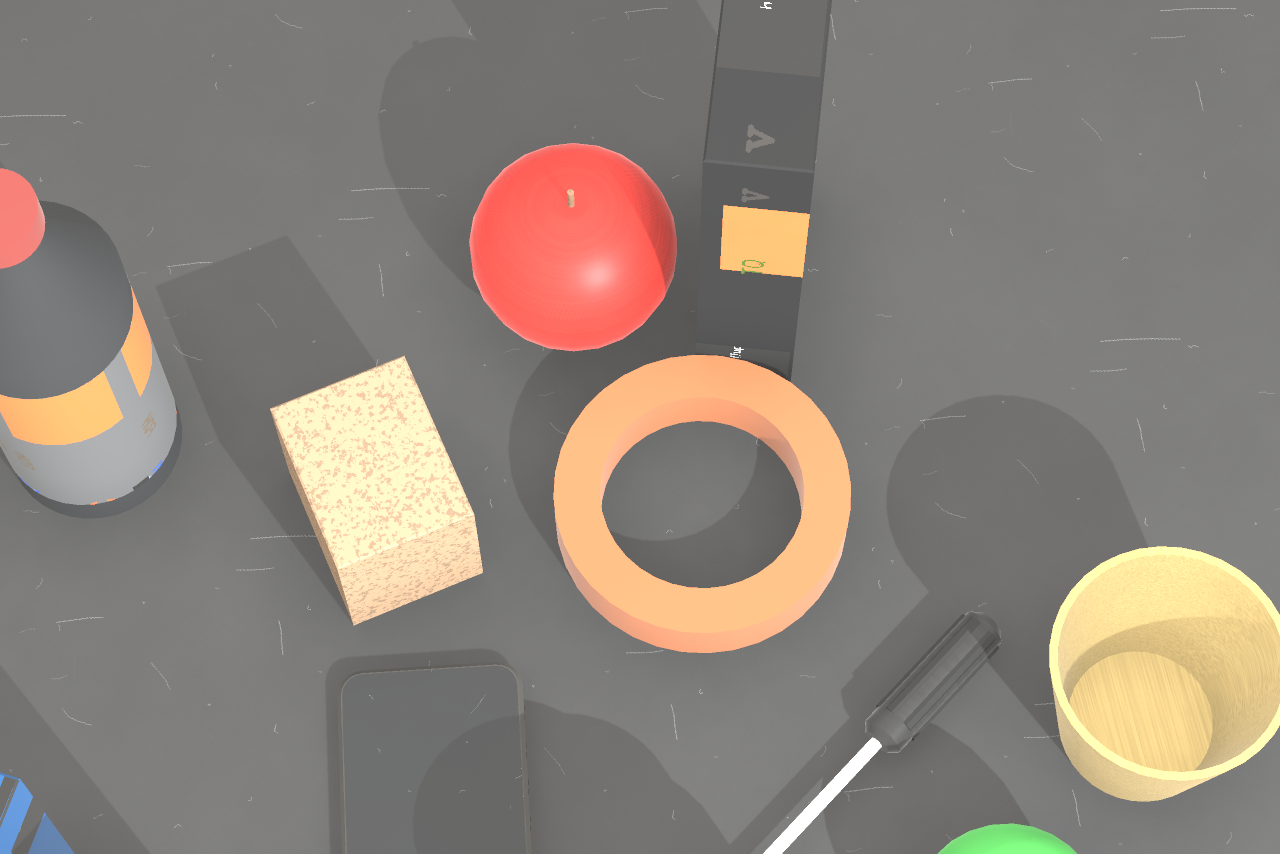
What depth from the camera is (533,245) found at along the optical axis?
1.10 m

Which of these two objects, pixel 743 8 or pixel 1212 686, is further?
pixel 1212 686

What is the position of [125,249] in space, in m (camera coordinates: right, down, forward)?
(-0.202, -0.070, 1.176)

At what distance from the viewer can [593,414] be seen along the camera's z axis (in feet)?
3.69

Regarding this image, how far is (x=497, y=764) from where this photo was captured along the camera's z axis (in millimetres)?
1089

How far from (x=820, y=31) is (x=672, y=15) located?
21.8 cm

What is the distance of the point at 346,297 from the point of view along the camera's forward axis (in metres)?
1.17

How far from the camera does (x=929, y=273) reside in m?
1.17

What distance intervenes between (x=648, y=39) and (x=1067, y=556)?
27.2cm

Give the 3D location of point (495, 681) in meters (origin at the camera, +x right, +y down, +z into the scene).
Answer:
(-0.053, 0.094, 1.101)

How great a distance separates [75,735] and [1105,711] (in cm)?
37.9

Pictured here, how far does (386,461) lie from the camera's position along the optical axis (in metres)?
1.07

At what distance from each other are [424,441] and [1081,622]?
24.3 cm

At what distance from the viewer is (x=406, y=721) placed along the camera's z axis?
3.592 ft

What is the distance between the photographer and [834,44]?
1210 millimetres

